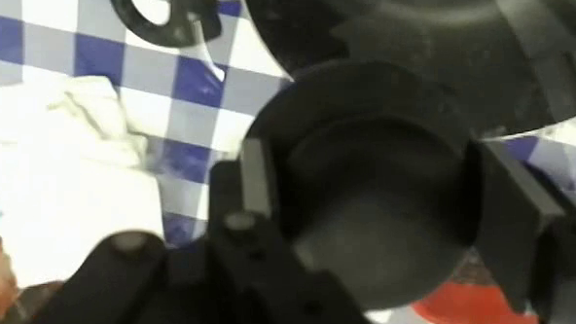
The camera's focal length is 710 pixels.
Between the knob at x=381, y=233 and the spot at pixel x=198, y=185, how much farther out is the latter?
Approximately 484 millimeters
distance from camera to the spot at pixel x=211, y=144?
Approximately 603 millimeters
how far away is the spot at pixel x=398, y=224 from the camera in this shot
Approximately 154 millimeters
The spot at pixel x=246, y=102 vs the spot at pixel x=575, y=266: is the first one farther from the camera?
Yes
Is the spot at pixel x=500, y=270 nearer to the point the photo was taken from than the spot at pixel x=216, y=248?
No
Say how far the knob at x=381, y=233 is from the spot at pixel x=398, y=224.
Approximately 4 millimeters
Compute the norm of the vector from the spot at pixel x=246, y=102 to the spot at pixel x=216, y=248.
Approximately 453 millimeters
